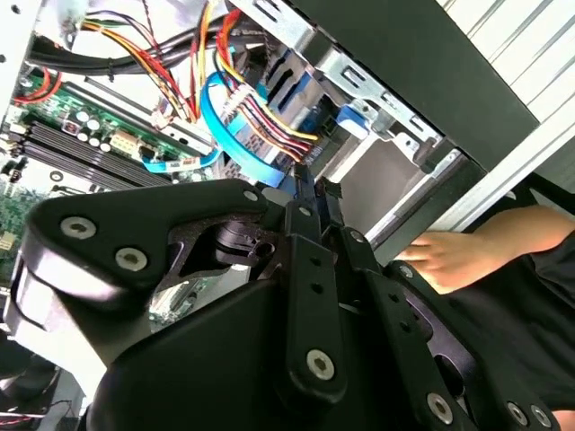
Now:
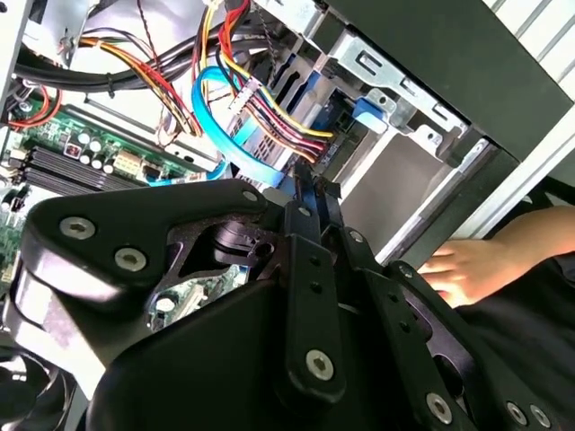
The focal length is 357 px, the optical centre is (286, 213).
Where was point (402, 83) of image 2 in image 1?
[383, 96]
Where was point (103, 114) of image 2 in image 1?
[102, 93]
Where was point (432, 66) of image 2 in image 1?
[411, 84]
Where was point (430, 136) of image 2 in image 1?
[408, 142]
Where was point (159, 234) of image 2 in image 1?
on the gripper
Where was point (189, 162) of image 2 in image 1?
[183, 145]
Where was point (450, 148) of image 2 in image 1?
[425, 155]
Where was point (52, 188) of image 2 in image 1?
[49, 161]
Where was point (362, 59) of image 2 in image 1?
[347, 73]
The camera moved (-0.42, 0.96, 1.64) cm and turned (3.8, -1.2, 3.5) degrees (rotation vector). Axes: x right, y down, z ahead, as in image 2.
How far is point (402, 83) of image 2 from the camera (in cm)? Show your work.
Same point in image 1: (383, 96)
Lens distortion: small
With the camera's turn undone = (383, 96) rotated by (-3.8, 1.2, -3.5) degrees = (383, 115)
Parallax in y = 115 − 83 = 32 px
Pixels from centre = 115 − 213 = -98 px
Depth = (focal length × move down − pixels from centre × move ahead) ÷ parallax = (357 × 0.96 − (-98) × 1.64) ÷ 32 = (342.72 − (-160.72)) ÷ 32 = 503.44 ÷ 32 = 15.7 cm
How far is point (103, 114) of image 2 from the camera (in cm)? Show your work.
Same point in image 1: (102, 93)
Lens distortion: small
With the camera's turn undone = (102, 93) rotated by (-3.8, 1.2, -3.5) degrees = (109, 131)
Parallax in y = 131 − 114 = 17 px
Pixels from centre = 131 − 213 = -82 px
Depth = (focal length × move down − pixels from centre × move ahead) ÷ parallax = (357 × 0.96 − (-82) × 1.64) ÷ 17 = (342.72 − (-134.48)) ÷ 17 = 477.2 ÷ 17 = 28.1 cm
